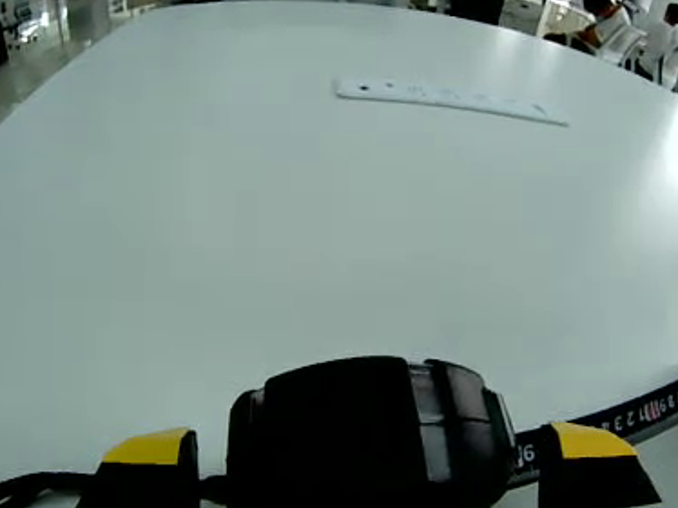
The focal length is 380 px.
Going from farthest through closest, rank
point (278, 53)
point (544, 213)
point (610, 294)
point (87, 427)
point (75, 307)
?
point (278, 53) → point (544, 213) → point (610, 294) → point (75, 307) → point (87, 427)

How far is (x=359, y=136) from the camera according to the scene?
0.989 ft

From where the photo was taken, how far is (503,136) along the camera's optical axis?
0.327 meters

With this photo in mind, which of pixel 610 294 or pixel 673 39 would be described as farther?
pixel 673 39

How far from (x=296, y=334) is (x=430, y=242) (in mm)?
99

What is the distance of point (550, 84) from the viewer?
0.466 meters

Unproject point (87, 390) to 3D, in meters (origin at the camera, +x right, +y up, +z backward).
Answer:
(-0.123, -0.065, -0.149)

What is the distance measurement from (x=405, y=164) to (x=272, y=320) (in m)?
0.160

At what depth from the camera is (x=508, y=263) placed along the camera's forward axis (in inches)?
8.57

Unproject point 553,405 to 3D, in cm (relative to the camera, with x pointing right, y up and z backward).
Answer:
(10.2, -7.5, -15.6)

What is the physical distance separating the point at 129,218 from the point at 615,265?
13.09 inches

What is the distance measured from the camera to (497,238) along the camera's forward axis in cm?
23.2

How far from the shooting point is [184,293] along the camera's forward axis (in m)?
0.192

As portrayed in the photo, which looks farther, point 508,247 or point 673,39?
point 673,39

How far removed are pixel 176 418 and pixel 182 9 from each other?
0.788 m

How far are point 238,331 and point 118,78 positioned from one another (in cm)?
38.9

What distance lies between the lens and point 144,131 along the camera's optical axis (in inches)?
11.71

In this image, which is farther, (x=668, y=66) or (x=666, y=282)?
(x=668, y=66)

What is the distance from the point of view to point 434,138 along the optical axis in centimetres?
31.0

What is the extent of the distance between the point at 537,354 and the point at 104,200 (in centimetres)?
29.0

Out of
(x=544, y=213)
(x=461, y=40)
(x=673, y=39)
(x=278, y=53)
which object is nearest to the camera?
(x=544, y=213)

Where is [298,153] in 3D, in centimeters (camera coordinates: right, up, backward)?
(-3.1, 7.4, -28.0)

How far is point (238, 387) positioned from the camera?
0.160m
